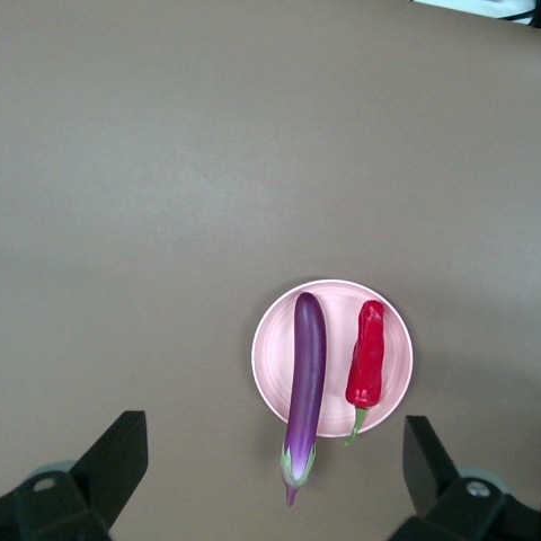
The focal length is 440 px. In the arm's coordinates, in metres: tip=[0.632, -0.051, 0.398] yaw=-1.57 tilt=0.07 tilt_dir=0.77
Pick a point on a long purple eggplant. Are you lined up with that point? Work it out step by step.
Long purple eggplant: at (311, 337)
Spot straight below the gripper: (311, 317)
Error right in the image ≈ 0.000 m
Error up in the image ≈ -0.024 m
Image right, in the arm's axes = (cos(yaw), sin(yaw)) = (cos(-1.57), sin(-1.57)) = (0.001, -1.000)
Image up, in the arm's axes = (-sin(yaw), cos(yaw)) = (1.000, 0.001)
Move = error right × image right + error up × image up = 0.000 × (0.001, -1.000) + (-0.024) × (1.000, 0.001) = (-0.024, 0.000) m
Target = tip + move = (0.632, -0.051) + (-0.024, 0.000) = (0.608, -0.051) m
Length of the move = √((-0.024)² + 0.000²) = 0.024 m
Lined up (within 0.02 m)? 0.024 ≥ 0.02, so no
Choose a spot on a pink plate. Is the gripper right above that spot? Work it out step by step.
Pink plate: at (340, 298)
Spot straight below the gripper: (311, 317)
Error right in the image ≈ 0.036 m
Error up in the image ≈ 0.019 m
Image right, in the arm's axes = (cos(yaw), sin(yaw)) = (cos(-1.57), sin(-1.57)) = (0.001, -1.000)
Image up, in the arm's axes = (-sin(yaw), cos(yaw)) = (1.000, 0.001)
Move = error right × image right + error up × image up = 0.036 × (0.001, -1.000) + 0.019 × (1.000, 0.001) = (0.019, -0.036) m
Target = tip + move = (0.632, -0.051) + (0.019, -0.036) = (0.651, -0.087) m
Length of the move = √(0.019² + (-0.036)²) = 0.041 m
Lined up (within 0.02 m)? 0.041 ≥ 0.02, so no
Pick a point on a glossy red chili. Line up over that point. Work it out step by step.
Glossy red chili: at (363, 389)
Spot straight below the gripper: (311, 317)
Error right in the image ≈ 0.061 m
Error up in the image ≈ -0.086 m
Image right, in the arm's axes = (cos(yaw), sin(yaw)) = (cos(-1.57), sin(-1.57)) = (0.001, -1.000)
Image up, in the arm's axes = (-sin(yaw), cos(yaw)) = (1.000, 0.001)
Move = error right × image right + error up × image up = 0.061 × (0.001, -1.000) + (-0.086) × (1.000, 0.001) = (-0.086, -0.061) m
Target = tip + move = (0.632, -0.051) + (-0.086, -0.061) = (0.546, -0.112) m
Length of the move = √((-0.086)² + (-0.061)²) = 0.105 m
Lined up already (within 0.02 m)? 0.105 ≥ 0.02, so no
